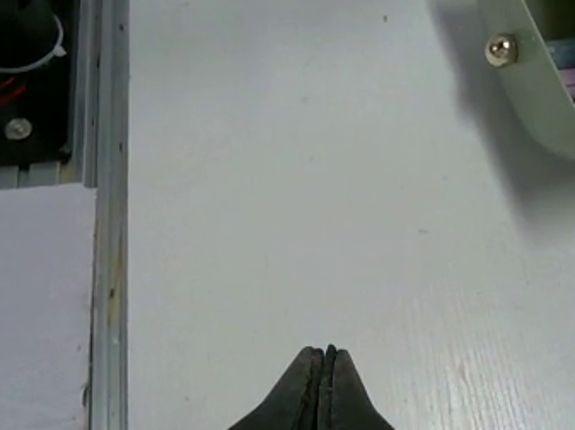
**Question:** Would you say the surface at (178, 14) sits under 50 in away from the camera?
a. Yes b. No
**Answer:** a. Yes

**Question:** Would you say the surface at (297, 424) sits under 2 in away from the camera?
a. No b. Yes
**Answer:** a. No

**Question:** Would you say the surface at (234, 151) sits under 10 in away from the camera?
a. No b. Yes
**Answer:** a. No

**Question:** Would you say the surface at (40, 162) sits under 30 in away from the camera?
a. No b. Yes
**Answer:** b. Yes

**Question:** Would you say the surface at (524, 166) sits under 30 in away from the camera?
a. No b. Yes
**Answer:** b. Yes

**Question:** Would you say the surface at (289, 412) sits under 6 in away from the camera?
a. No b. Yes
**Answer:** b. Yes

